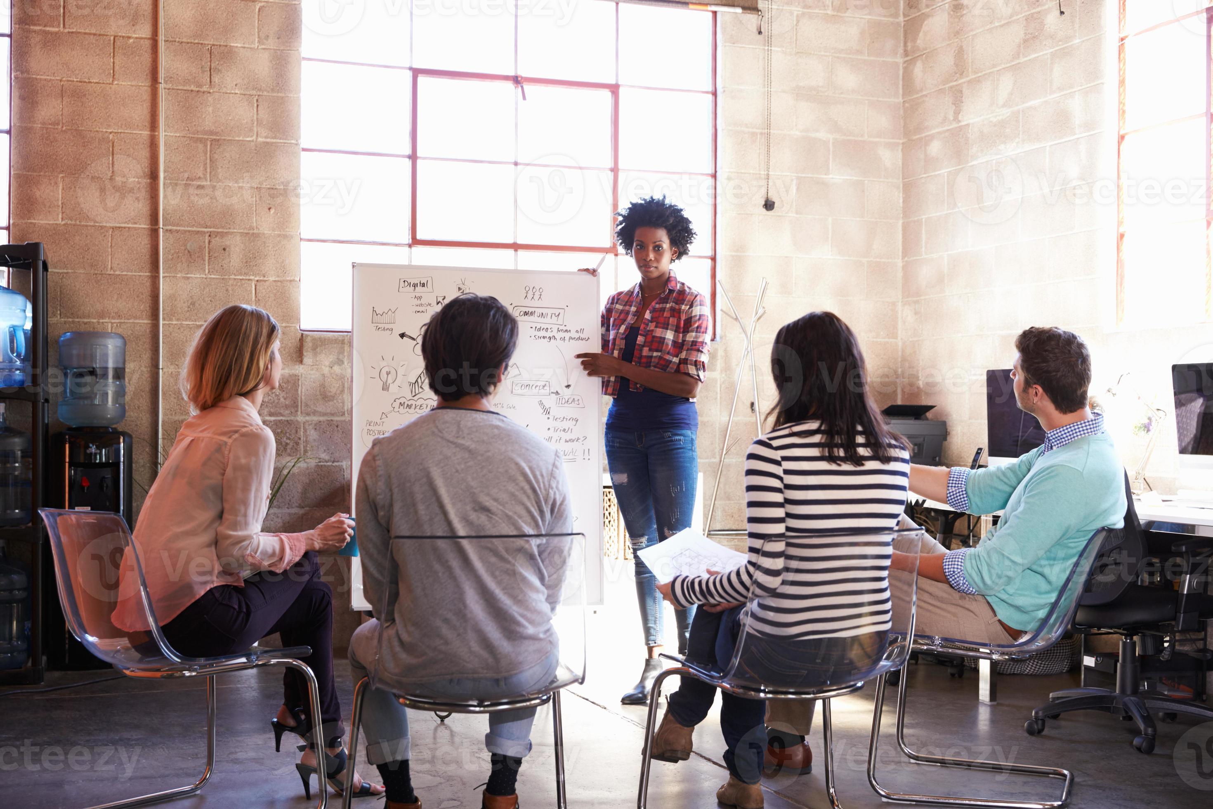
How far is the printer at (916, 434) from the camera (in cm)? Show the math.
Endpoints: (901, 404), (938, 465)
Physical size ≈ 33.0 cm
Size in pixels = √((938 - 901)² + (465 - 404)²) = 71 px
Focal length ≈ 1050 px
Depth = focal length · physical size / size in pixels = 1050 · 33.0 / 71 = 488.0 cm
